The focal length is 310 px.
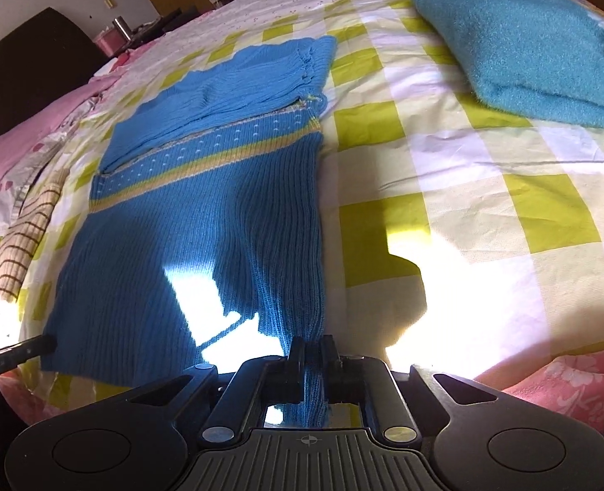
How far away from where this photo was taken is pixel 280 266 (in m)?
0.19

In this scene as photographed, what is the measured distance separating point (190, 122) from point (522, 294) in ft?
1.15

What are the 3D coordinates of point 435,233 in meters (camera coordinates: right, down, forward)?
(0.078, -0.008, 0.171)

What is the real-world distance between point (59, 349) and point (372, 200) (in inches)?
13.01

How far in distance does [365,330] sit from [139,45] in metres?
1.79

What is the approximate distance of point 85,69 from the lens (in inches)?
44.28

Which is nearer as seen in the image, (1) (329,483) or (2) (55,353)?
(1) (329,483)

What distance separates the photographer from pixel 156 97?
445 mm

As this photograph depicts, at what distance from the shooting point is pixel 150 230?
0.26 m

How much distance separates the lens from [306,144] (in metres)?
0.24

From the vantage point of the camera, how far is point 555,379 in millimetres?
92

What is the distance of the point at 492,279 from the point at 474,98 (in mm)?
170

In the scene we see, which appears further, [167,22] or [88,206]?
[167,22]

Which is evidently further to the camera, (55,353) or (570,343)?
(55,353)

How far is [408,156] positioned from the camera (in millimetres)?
208

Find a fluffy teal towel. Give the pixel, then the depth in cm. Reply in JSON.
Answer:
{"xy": [534, 51], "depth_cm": 14.4}

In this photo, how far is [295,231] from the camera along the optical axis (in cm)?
20.4

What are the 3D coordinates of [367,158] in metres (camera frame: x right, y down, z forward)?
(0.048, -0.065, 0.222)
